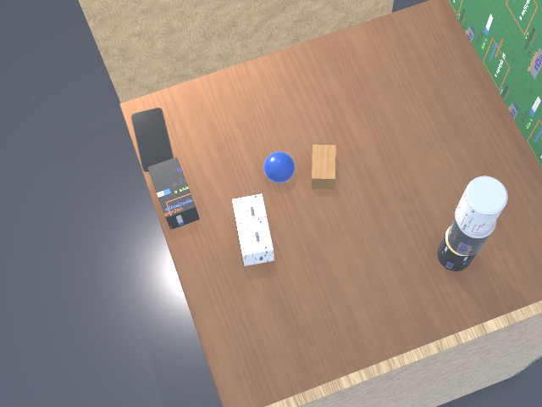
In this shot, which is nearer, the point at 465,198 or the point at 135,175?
the point at 465,198

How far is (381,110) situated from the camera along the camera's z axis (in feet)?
6.09

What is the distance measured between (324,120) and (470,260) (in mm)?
467

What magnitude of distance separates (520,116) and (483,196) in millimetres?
468

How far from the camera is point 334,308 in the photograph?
168.1 cm

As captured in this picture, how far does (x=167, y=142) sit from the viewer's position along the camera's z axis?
183.2 cm

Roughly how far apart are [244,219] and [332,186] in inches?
8.74

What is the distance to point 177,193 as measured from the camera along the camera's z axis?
1.71 meters

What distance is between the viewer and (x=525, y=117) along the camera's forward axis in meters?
1.78

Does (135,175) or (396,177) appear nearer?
(396,177)

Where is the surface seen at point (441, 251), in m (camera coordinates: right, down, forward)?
(0.356, 0.100, 1.667)

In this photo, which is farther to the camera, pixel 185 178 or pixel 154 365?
pixel 154 365

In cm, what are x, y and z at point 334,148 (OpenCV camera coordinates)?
(13.9, -12.0, 176.2)

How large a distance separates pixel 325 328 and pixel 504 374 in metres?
0.88

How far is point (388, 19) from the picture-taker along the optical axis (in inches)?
76.81

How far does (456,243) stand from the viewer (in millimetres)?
1570

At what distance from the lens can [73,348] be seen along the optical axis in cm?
256.9
